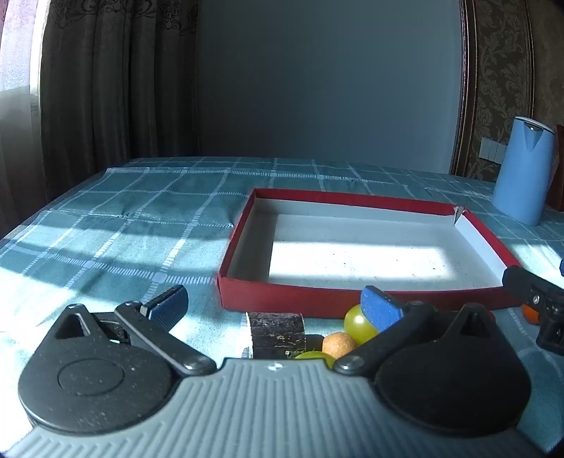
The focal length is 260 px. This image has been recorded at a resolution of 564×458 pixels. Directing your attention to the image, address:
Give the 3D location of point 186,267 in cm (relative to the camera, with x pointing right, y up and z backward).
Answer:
(-8.6, -4.2, -24.1)

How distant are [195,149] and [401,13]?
1208 mm

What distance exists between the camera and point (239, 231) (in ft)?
0.842

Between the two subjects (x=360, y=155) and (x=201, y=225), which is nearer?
(x=201, y=225)

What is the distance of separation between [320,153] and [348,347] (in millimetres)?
1095

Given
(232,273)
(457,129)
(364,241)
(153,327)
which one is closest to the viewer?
(153,327)

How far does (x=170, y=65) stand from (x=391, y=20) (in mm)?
985

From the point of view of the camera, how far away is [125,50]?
0.680 m

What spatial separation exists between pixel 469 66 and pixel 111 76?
1.308 m

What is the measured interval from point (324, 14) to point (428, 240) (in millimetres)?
1088

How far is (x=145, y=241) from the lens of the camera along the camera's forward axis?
0.905 feet

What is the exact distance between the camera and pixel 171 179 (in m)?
0.468

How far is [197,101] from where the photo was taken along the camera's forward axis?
117.9 centimetres

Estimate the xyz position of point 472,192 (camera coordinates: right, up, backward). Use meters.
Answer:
(0.494, 0.079, -0.521)

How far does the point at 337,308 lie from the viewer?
0.619 feet

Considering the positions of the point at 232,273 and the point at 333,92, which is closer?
the point at 232,273

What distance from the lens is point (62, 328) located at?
68 mm

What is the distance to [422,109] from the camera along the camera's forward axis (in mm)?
918

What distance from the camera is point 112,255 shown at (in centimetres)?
24.4

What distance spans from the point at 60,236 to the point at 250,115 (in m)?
1.056

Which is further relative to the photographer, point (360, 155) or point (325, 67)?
point (360, 155)

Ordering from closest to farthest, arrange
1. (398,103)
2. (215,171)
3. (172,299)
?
(172,299) → (215,171) → (398,103)

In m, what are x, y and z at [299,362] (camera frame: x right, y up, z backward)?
(0.006, -0.036, -0.061)
